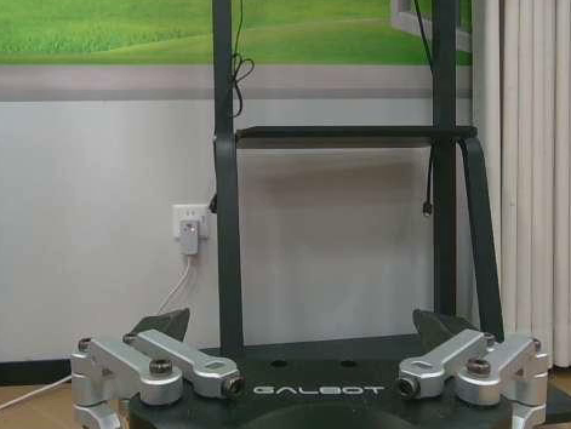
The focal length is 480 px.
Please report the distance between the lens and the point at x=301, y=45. 116.2 cm
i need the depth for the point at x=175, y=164 114.9 cm
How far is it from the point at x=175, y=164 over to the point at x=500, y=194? 77.4 cm
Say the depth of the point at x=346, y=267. 121.9 cm
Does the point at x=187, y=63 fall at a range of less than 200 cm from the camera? yep
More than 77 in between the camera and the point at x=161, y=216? nope
